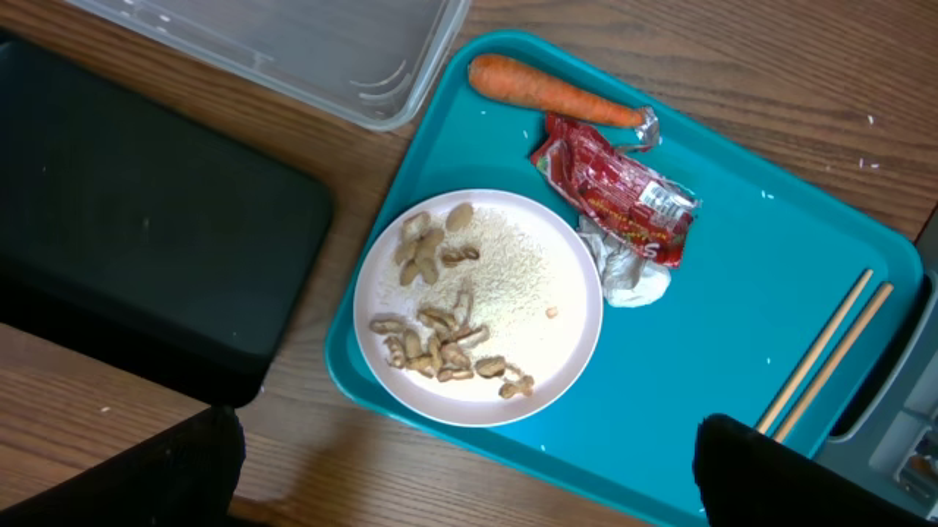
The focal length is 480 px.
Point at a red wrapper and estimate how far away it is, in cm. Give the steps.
Position in the image: (617, 191)
Endpoints: (547, 142), (684, 239)
Size in pixels = √((684 − 547)² + (239 − 142)²) = 168 px
Physical size ≈ 12.2 cm
Distance = focal length × physical size / size in pixels = 480 × 12.2 / 168 = 34.9 cm
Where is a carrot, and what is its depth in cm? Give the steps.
Position in the image: (506, 79)
Endpoints: (469, 67), (638, 124)
Size in pixels = √((638 − 469)² + (124 − 67)²) = 178 px
Physical size ≈ 12.7 cm
Distance = focal length × physical size / size in pixels = 480 × 12.7 / 178 = 34.2 cm
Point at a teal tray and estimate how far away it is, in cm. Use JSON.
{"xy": [698, 353], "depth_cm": 39.3}
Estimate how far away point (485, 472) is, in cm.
41.0
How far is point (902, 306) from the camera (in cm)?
37.8
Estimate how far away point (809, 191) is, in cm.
35.7
